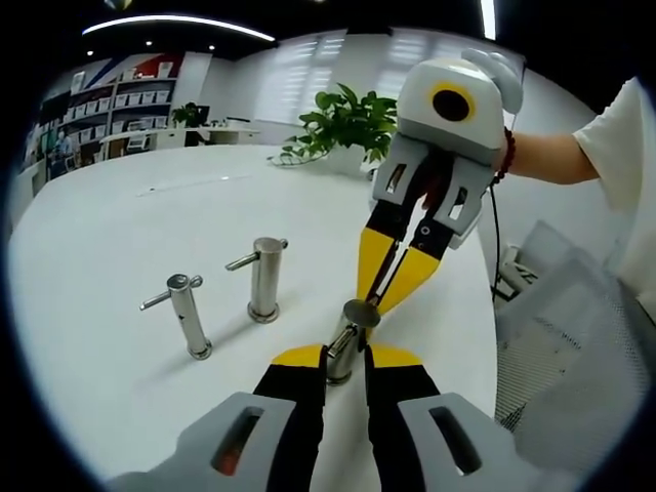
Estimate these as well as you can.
| the surface at 262,235 depth | 10.5 inches |
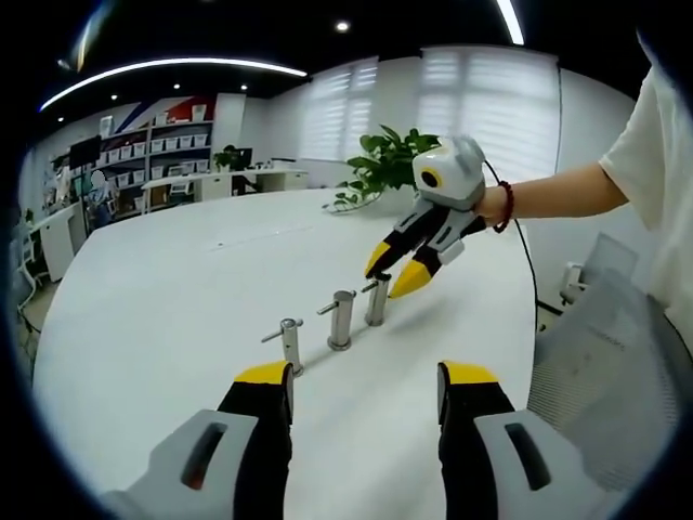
| the surface at 226,173 depth | 95.2 inches |
